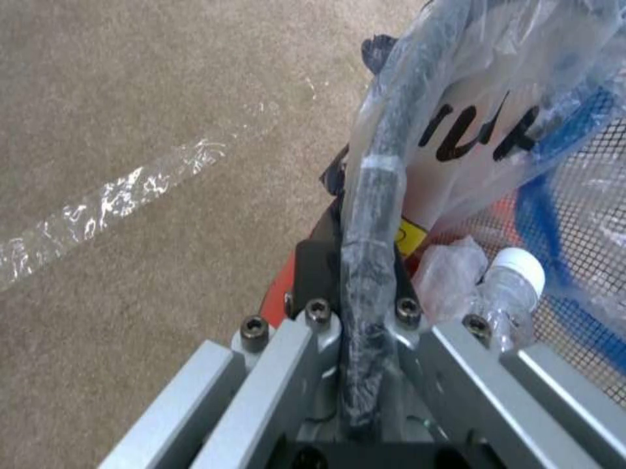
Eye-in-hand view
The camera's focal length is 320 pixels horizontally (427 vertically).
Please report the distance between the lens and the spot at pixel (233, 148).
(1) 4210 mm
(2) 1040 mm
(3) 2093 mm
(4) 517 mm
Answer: 4
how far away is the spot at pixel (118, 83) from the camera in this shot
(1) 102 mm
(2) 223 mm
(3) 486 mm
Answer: 3
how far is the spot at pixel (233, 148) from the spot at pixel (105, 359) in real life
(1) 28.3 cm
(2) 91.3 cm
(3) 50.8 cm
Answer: 1
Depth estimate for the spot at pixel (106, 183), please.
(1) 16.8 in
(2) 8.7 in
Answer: 1
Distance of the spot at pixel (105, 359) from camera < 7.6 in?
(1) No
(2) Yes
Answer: 1
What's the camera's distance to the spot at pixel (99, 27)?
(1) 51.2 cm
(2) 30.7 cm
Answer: 1
